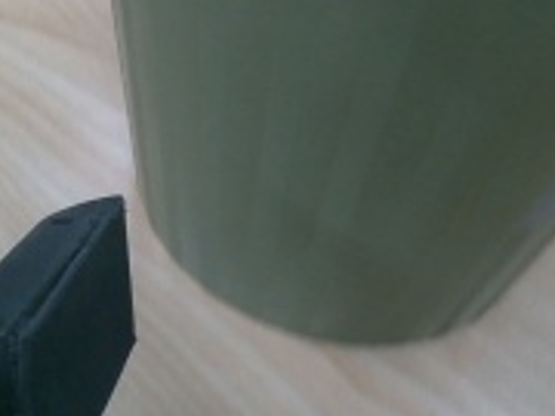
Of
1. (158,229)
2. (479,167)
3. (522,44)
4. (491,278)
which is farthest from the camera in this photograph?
(158,229)

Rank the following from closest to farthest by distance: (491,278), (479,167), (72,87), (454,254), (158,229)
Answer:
1. (479,167)
2. (454,254)
3. (491,278)
4. (158,229)
5. (72,87)

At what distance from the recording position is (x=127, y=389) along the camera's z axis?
0.205m

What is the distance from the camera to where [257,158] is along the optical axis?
0.561 feet

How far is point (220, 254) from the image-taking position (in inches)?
8.34

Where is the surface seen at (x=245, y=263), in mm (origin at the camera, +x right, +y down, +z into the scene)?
(-10, 17, 207)

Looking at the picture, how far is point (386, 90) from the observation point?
0.460 ft

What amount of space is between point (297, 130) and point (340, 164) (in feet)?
0.044

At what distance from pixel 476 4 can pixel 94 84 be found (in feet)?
0.685

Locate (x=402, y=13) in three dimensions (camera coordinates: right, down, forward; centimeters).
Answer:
(2.4, -3.7, 12.5)

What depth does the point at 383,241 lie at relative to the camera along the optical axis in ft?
0.593

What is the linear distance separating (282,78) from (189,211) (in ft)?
0.238

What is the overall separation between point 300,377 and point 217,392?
1.06 inches

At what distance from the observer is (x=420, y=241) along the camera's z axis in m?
0.179

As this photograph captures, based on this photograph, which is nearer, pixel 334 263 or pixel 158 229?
pixel 334 263

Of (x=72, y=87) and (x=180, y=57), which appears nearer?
(x=180, y=57)

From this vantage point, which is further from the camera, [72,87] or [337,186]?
[72,87]

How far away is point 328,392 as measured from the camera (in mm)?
214

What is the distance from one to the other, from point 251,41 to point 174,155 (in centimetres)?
5.8

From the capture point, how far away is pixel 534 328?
0.241 metres

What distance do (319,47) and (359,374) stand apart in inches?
4.78

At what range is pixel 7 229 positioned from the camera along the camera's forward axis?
23.6 cm

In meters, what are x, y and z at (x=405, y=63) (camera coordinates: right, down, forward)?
(0.026, -0.029, 0.134)
